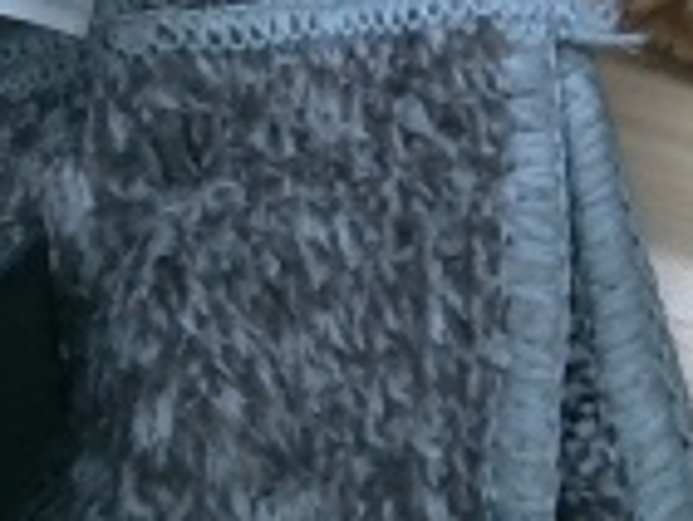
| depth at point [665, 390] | 8.9 cm |
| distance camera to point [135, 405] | 8.3 cm |
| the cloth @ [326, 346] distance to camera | 9.0 cm |
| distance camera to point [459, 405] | 8.6 cm |
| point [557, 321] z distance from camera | 8.7 cm |
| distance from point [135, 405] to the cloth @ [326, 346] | 1.7 cm |
